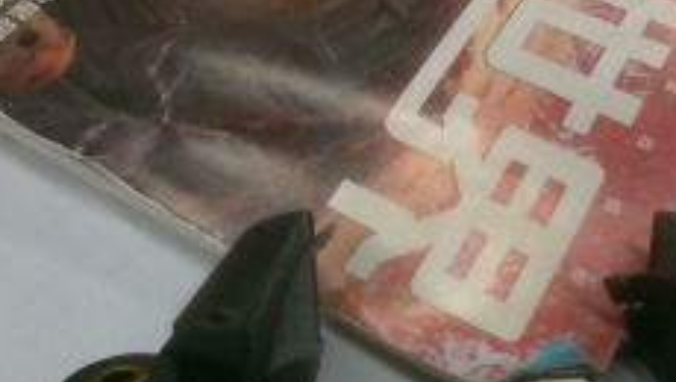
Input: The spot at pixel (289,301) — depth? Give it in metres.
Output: roughly 0.077 metres
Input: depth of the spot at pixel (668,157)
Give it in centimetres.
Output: roughly 10.1 centimetres
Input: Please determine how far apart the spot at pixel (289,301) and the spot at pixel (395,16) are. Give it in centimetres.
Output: roughly 7.3 centimetres
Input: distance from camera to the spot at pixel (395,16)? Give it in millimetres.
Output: roughly 130 millimetres
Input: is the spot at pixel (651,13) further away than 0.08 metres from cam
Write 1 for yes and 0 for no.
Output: 1
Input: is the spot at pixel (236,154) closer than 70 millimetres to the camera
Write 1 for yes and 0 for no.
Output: 0
